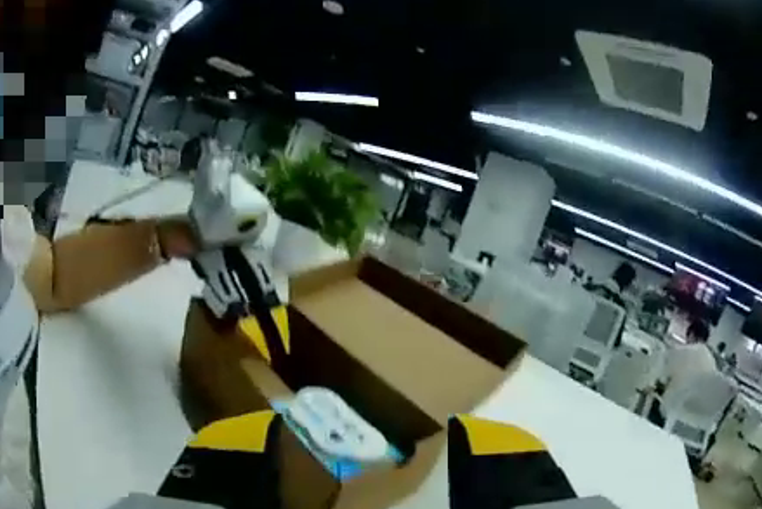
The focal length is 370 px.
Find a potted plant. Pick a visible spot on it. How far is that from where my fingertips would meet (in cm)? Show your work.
Where the fingertips would meet: pixel (383, 402), depth ≈ 12.8 cm
Potted plant: pixel (325, 204), depth ≈ 94.9 cm
Ahead = object depth - fingertip depth = 94.9 - 12.8 = 82.1 cm
Right of the fingertips ≈ -8.4 cm
Down from the fingertips ≈ -18.5 cm
Distance = √(ahead² + right² + down²) = √(82.1² + (-8.4)² + (-18.5)²) = 84.6 cm
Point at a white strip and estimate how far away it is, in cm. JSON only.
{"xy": [597, 146], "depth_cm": 322.6}
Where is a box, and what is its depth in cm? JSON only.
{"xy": [405, 351], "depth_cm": 43.6}
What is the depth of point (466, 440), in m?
0.090
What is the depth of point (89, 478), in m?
0.189
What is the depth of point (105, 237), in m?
0.383
